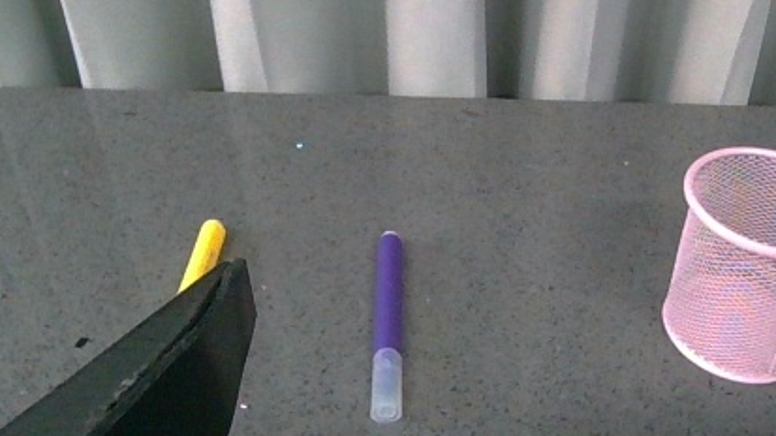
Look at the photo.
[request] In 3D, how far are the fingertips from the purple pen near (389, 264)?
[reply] Something like 0.370 m.
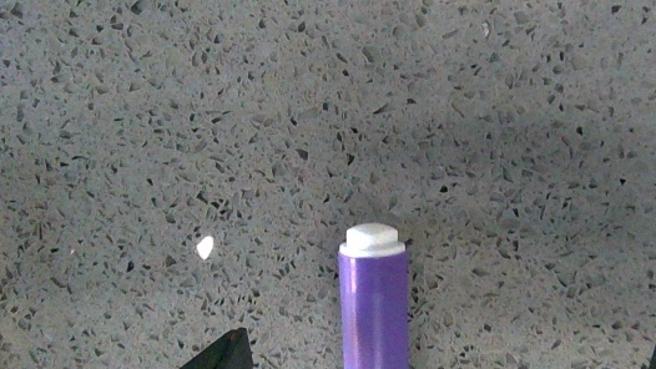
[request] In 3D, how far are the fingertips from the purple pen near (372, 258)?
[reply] Something like 0.026 m.
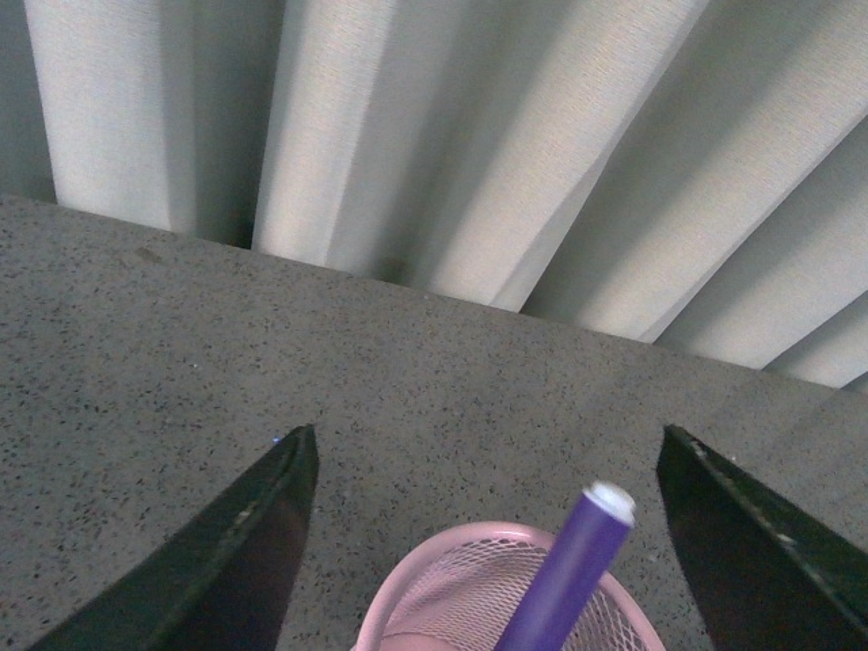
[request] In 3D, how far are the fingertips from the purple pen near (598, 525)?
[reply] Something like 0.057 m.
